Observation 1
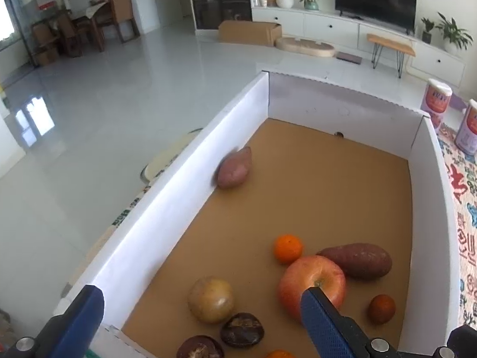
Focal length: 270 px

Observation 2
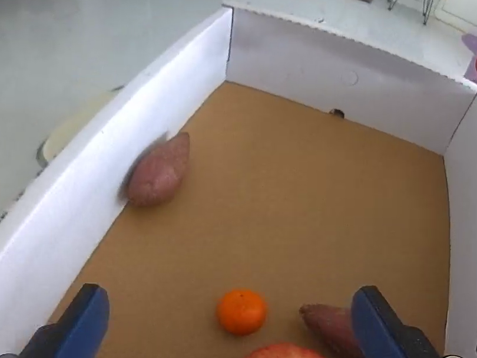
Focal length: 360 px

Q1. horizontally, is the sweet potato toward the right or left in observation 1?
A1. right

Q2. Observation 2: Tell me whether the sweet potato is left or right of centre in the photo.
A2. left

